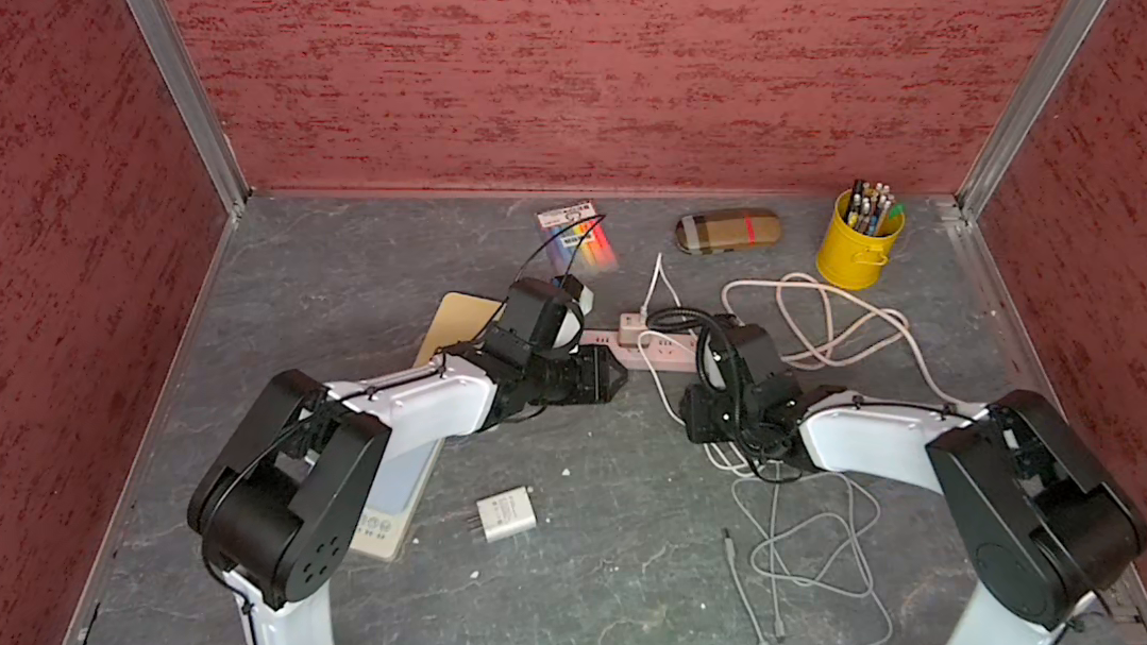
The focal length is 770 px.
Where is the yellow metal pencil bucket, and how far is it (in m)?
(849, 257), 1.070 m
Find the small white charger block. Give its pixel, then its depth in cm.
(507, 512), 88.2 cm
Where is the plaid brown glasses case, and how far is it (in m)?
(695, 233), 1.143 m
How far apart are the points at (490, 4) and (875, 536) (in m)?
0.803
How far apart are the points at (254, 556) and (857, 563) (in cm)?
66.5
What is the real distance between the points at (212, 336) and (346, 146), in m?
0.345
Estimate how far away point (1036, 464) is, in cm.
54.7
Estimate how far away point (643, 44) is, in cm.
104.2
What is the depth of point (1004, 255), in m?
1.206
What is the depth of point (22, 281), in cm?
78.8
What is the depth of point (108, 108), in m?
0.933
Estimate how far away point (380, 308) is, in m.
1.095
